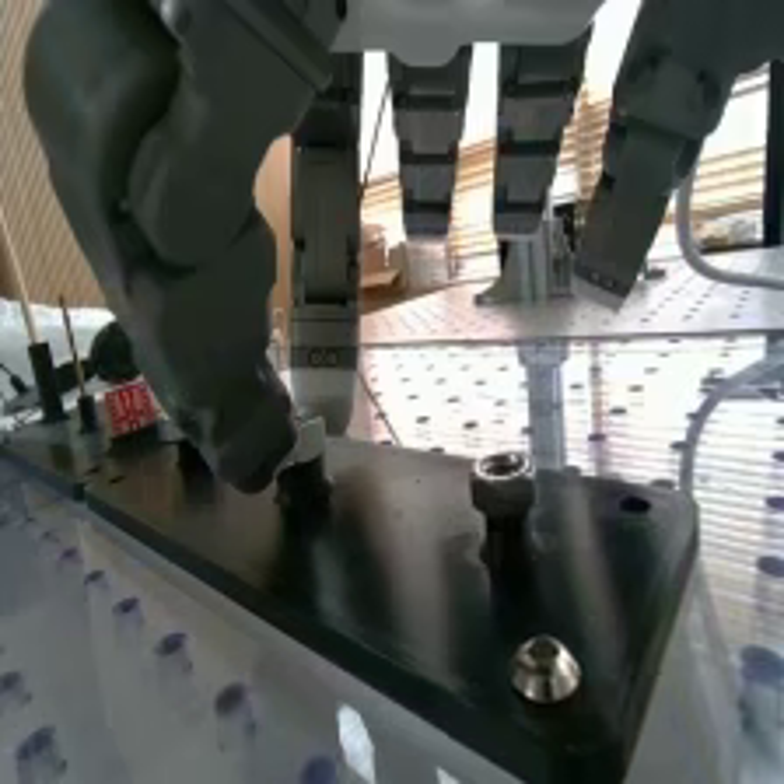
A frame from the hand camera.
Q1. Tell me how far into the scene the larger nut at (502,484) sits, measured from the camera. I need it in metres.
A1. 0.092

Q2. From this photo, how wide is the larger nut at (502,484) in metres?
A2. 0.011

